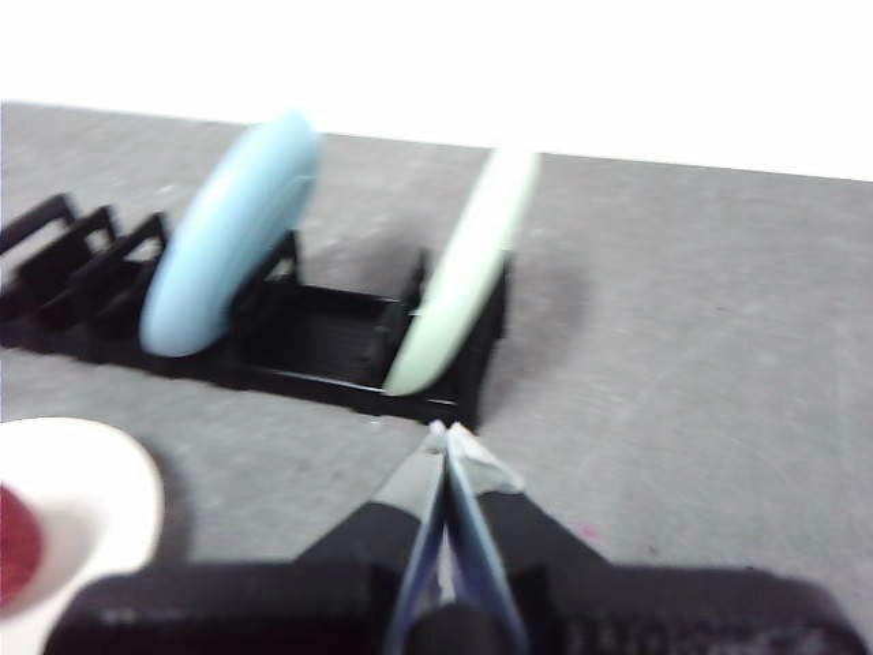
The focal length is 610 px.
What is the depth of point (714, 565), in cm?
34.7
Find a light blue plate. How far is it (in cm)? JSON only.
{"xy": [253, 197], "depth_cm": 36.3}
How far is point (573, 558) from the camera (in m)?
0.080
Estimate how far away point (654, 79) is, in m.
0.704
